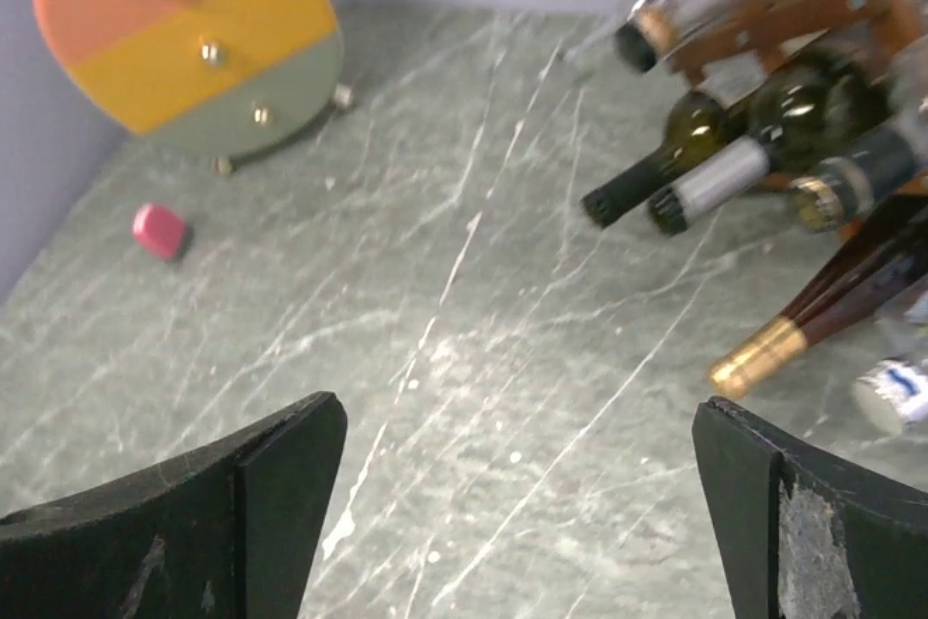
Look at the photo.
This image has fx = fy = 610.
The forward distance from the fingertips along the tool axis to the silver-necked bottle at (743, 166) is 220 mm.
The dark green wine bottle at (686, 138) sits 361 mm from the gripper's fingertips.
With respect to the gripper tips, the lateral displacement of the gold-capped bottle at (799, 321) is 172 mm to the right.
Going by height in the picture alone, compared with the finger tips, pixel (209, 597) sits lower.
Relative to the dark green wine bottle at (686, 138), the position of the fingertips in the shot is lower.
